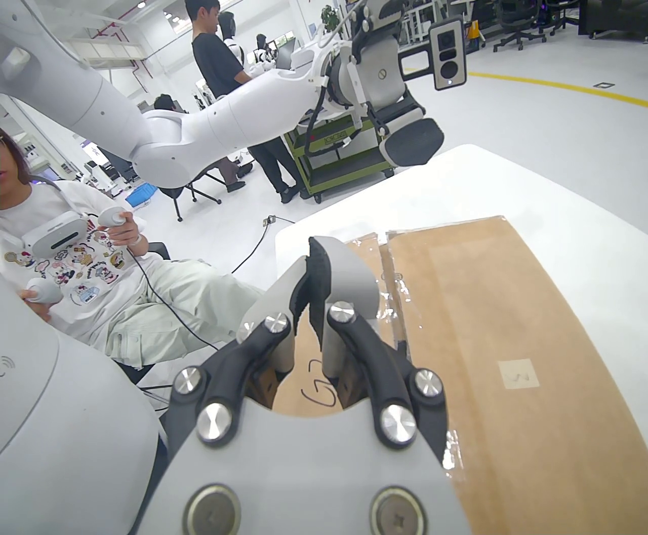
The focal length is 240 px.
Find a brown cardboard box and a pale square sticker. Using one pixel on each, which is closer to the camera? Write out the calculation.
Brown cardboard box: at (548, 452), depth: about 11.4 cm
Pale square sticker: at (518, 374), depth: about 14.4 cm
Compare the depths: 11.4 < 14.4
Closer to the camera: brown cardboard box
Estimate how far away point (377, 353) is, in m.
0.072
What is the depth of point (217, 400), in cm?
6.2
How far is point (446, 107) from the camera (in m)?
2.170
